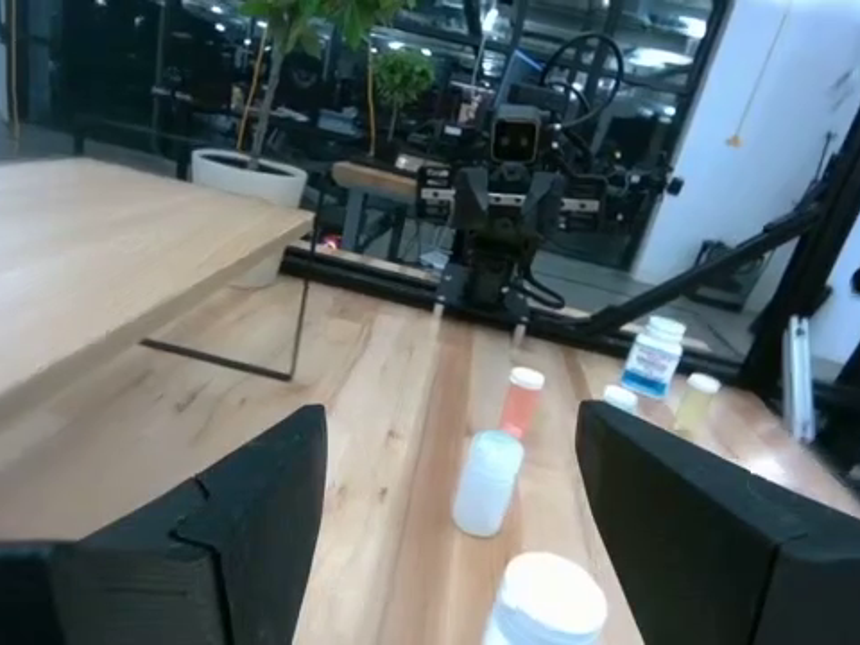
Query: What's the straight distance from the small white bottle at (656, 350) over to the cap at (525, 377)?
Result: Approximately 25 cm.
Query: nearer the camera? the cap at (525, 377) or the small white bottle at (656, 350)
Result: The cap.
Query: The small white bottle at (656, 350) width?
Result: Approximately 5 cm.
